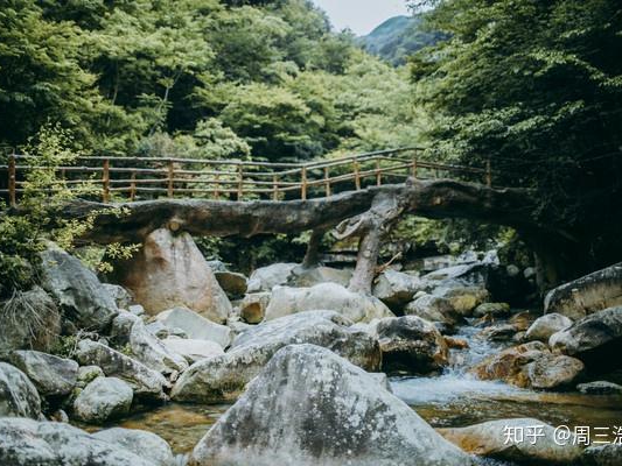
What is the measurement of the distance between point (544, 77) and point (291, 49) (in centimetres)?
1917

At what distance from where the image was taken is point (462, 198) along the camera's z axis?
15891 millimetres

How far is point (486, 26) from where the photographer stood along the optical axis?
51.1 ft

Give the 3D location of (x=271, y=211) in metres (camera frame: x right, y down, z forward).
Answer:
(-1.05, -0.57, 14.36)

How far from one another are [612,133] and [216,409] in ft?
39.5

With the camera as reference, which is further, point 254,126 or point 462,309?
point 254,126

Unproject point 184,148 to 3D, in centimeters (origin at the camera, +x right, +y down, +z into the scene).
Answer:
(-444, -298, 1902)

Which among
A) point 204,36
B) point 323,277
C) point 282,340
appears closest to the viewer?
point 282,340

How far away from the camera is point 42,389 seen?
6513 millimetres

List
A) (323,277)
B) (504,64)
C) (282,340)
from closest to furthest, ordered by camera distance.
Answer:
1. (282,340)
2. (504,64)
3. (323,277)

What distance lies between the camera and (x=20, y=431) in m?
3.83

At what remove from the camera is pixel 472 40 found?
54.4 ft

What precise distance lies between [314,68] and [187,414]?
26756 millimetres

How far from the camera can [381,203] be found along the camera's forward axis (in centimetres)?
1530

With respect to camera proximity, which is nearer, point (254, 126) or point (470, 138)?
point (470, 138)

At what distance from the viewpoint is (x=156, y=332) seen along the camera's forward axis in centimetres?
983

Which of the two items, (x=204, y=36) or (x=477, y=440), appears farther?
(x=204, y=36)

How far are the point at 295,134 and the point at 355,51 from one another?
12.5 m

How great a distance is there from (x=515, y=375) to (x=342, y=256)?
1435cm

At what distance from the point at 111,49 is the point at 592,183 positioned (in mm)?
15369

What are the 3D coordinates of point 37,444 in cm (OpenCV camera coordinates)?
(-192, 149, 378)

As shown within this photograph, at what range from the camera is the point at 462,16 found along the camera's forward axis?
15.9 metres

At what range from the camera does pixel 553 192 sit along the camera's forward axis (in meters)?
14.6
